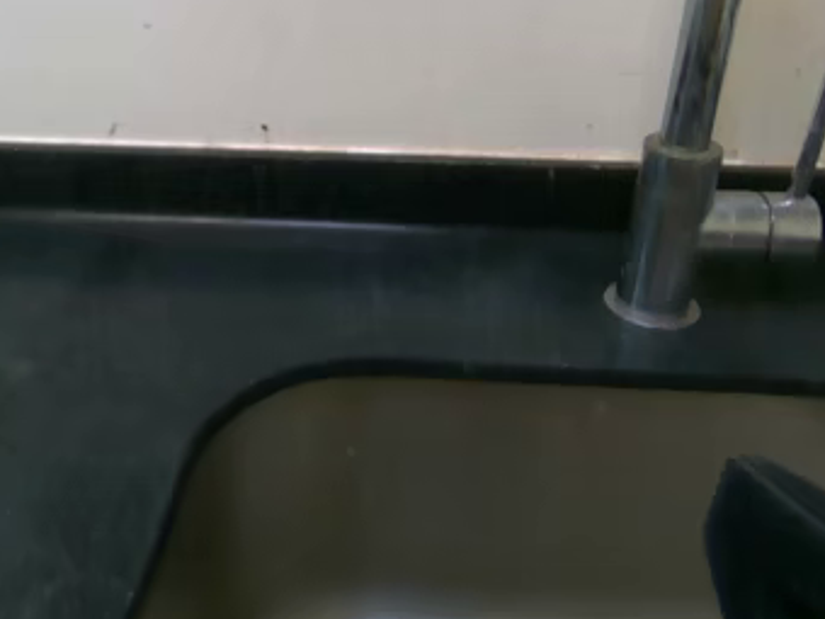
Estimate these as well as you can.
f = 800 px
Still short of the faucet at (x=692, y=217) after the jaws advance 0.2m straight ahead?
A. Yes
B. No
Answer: A
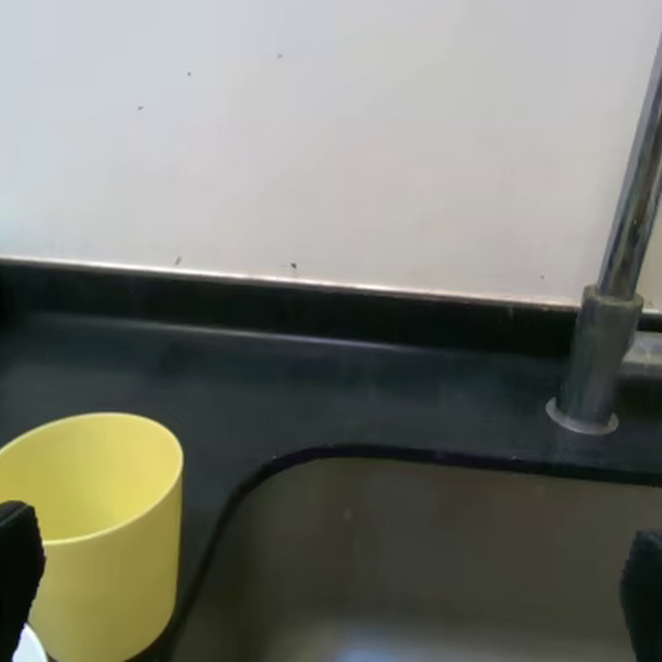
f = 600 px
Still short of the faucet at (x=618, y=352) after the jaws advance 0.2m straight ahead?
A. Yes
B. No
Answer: A
